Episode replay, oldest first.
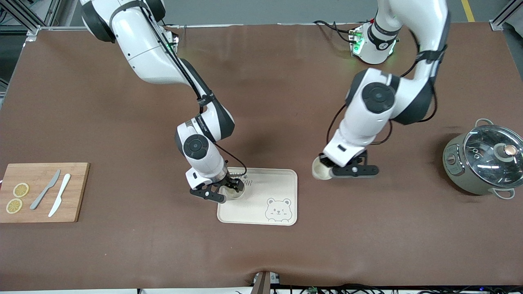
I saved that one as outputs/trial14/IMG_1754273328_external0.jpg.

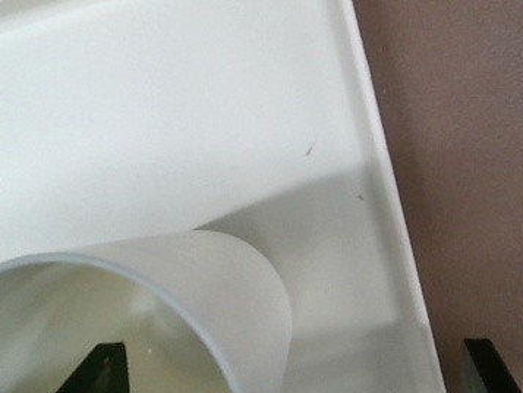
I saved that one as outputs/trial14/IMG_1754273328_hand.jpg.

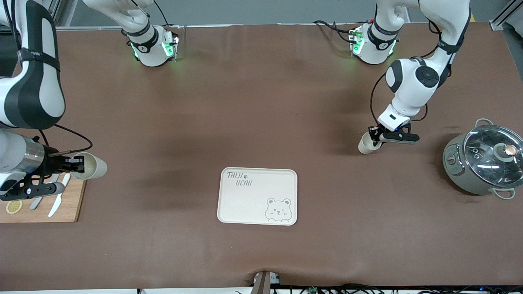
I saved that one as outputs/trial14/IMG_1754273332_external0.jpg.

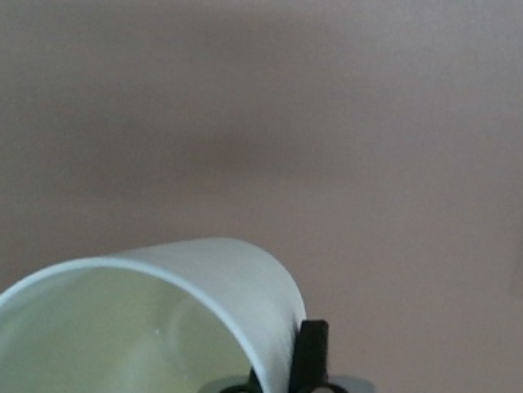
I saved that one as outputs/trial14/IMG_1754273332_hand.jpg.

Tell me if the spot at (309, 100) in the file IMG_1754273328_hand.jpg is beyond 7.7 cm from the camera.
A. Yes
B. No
A

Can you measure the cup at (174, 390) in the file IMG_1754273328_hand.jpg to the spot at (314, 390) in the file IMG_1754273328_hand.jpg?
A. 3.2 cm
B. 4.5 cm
B

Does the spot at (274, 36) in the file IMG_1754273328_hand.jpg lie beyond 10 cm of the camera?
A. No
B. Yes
B

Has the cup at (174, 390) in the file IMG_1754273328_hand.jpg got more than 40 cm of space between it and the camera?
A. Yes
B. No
B

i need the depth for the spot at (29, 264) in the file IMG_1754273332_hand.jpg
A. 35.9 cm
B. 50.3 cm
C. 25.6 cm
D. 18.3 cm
B

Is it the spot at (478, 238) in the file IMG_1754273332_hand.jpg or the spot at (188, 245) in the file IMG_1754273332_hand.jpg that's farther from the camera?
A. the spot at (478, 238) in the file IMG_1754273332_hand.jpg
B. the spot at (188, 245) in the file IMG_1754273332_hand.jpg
A

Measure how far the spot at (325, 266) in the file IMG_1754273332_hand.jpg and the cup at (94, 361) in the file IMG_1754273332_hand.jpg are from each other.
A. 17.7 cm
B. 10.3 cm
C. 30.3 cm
C

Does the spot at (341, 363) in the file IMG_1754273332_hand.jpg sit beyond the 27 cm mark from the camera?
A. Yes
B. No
A

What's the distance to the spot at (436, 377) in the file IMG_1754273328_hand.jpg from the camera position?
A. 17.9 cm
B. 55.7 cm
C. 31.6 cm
A

